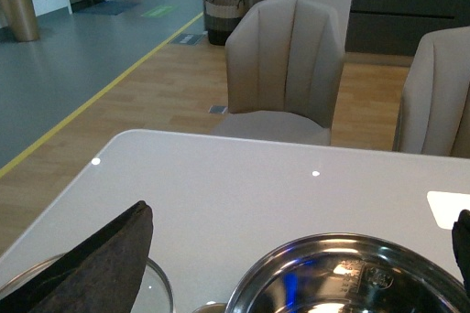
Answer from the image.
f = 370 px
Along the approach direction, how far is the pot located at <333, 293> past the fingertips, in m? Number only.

0.174

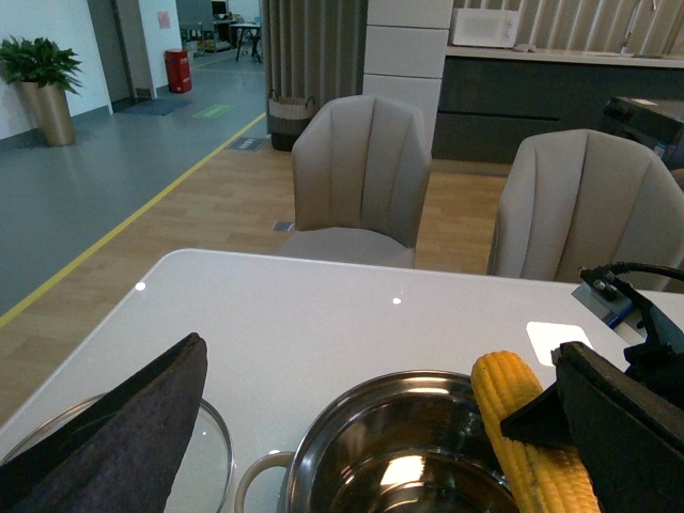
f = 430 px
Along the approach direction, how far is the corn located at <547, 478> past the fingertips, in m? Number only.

0.068

